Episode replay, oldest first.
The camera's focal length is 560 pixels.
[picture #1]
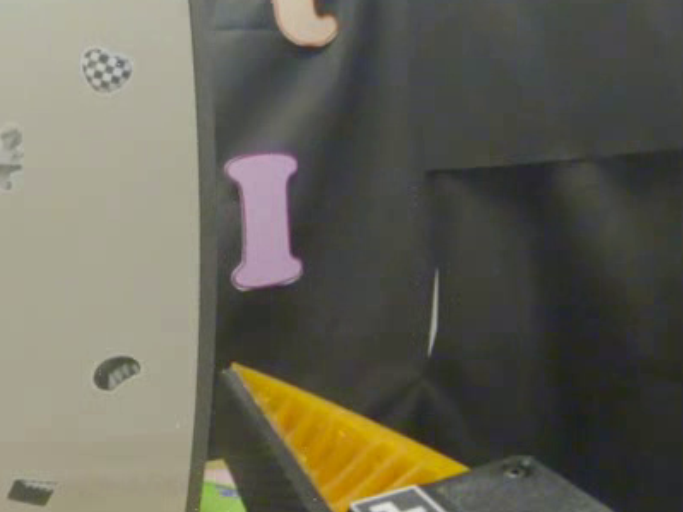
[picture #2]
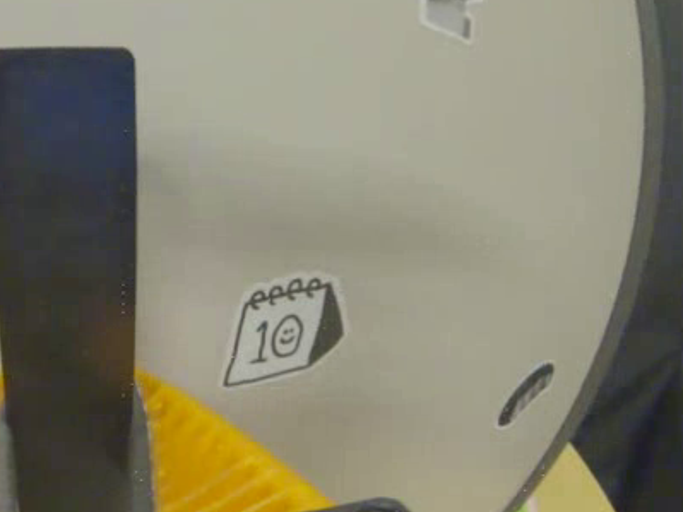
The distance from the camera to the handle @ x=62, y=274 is 10.1cm.
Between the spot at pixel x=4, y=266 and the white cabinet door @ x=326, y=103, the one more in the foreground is the spot at pixel x=4, y=266.
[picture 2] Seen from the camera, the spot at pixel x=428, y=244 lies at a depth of 19.9cm.
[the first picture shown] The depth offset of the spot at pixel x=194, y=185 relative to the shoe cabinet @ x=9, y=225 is 8.3cm.
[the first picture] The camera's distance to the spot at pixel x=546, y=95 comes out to 91.7cm.
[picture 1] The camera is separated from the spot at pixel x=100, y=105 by 41.3cm.
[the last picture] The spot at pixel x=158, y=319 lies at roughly 15.4cm from the camera.
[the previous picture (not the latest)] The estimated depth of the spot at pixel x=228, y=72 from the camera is 107.2cm.
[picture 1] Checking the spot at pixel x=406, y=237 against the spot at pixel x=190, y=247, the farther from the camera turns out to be the spot at pixel x=406, y=237.
